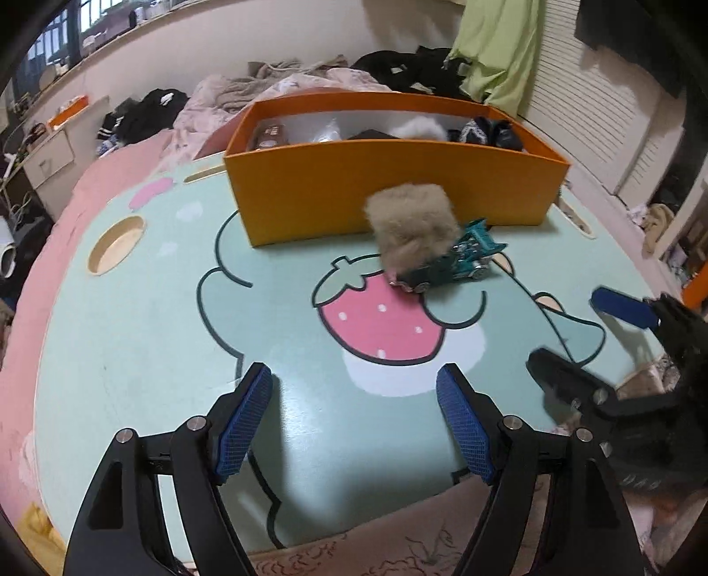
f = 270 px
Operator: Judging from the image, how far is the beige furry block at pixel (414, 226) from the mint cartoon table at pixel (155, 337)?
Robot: 0.16 m
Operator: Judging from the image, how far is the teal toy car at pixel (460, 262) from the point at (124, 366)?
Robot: 0.21 m
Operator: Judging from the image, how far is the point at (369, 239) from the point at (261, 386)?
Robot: 0.11 m
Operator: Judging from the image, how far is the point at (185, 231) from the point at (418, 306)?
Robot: 0.18 m
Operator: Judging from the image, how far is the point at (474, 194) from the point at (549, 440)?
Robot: 0.15 m
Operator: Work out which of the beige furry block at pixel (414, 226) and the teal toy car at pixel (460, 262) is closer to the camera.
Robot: The beige furry block
